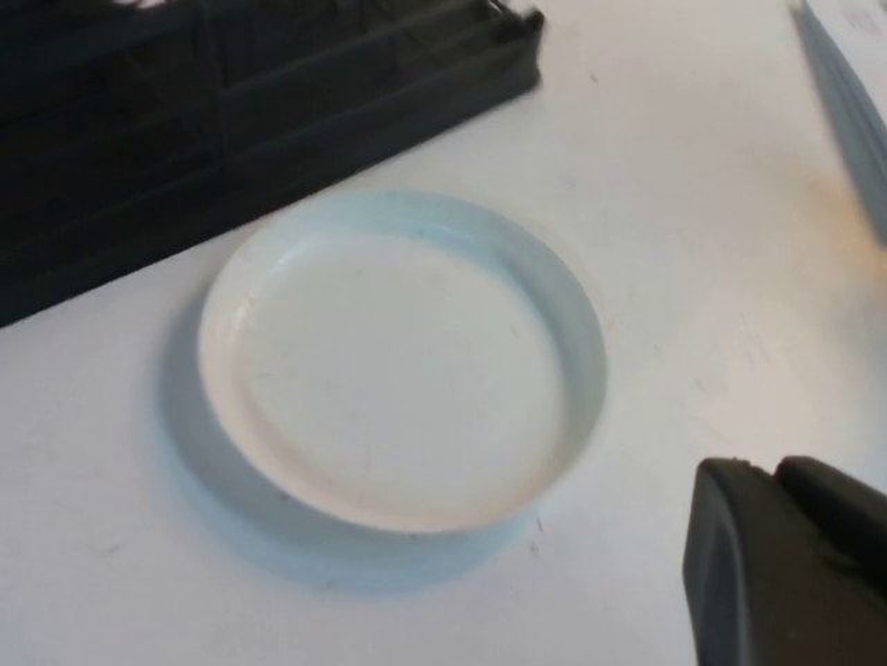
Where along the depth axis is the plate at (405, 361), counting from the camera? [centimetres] 39.0 centimetres
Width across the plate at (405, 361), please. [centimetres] 18.4 centimetres
